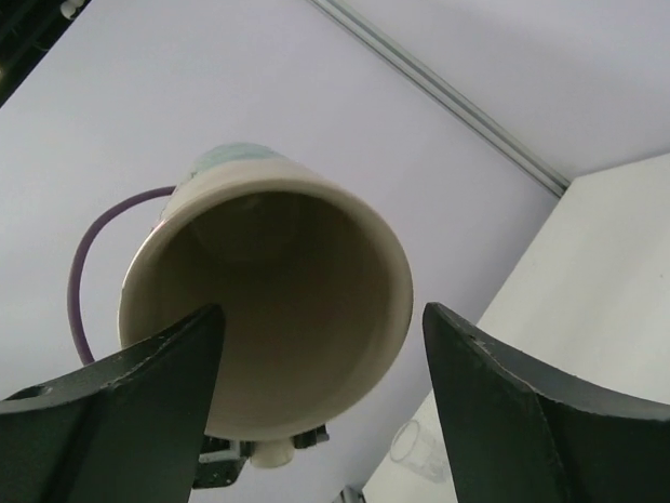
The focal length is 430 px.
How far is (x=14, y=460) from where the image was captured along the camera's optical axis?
52 millimetres

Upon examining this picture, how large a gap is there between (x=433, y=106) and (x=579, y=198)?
32.2 centimetres

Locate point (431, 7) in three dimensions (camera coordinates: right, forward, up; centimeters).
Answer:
(15.5, 67.6, 39.2)

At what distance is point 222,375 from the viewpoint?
15.6 centimetres

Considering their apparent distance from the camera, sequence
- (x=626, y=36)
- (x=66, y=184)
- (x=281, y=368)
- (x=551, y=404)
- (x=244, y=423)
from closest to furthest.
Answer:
(x=551, y=404)
(x=244, y=423)
(x=281, y=368)
(x=626, y=36)
(x=66, y=184)

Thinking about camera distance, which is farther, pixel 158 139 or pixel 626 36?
pixel 158 139

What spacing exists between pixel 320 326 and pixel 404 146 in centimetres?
71.7

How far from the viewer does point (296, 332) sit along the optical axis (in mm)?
179

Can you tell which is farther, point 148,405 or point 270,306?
point 270,306

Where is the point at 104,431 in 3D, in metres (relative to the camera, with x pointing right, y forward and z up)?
(-0.038, 0.069, -0.030)

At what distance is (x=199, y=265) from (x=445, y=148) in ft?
2.432

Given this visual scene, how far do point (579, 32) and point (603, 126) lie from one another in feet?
0.570

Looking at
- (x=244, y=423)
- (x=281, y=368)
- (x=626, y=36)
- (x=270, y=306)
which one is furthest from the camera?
(x=626, y=36)

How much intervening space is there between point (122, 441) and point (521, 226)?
0.901m

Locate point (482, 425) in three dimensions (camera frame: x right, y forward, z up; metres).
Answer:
(0.033, 0.093, -0.039)

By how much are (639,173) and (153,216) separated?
0.812 metres

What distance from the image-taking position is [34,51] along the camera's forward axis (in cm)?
218.8

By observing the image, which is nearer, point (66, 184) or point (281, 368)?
point (281, 368)

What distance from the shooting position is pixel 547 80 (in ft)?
2.141

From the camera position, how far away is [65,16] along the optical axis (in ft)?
7.373

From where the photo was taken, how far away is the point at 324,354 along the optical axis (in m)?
0.165

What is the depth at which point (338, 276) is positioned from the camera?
0.587ft

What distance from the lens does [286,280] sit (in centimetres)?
20.5
